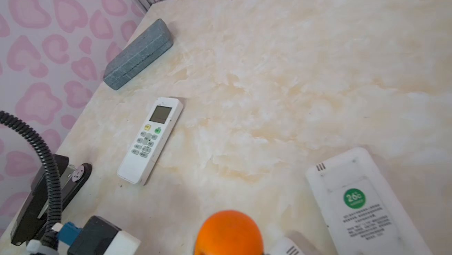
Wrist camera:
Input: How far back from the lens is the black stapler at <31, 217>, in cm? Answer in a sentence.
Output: In camera coordinates, the black stapler at <31, 217> has a depth of 36.8 cm.
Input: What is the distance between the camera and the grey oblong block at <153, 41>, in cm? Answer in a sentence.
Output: The distance between the lens and the grey oblong block at <153, 41> is 44.5 cm.
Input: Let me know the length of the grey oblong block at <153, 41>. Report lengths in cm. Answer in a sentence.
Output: The actual length of the grey oblong block at <153, 41> is close to 16.5 cm.
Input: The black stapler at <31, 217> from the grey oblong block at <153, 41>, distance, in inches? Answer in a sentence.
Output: The straight-line distance between the black stapler at <31, 217> and the grey oblong block at <153, 41> is 13.6 in.
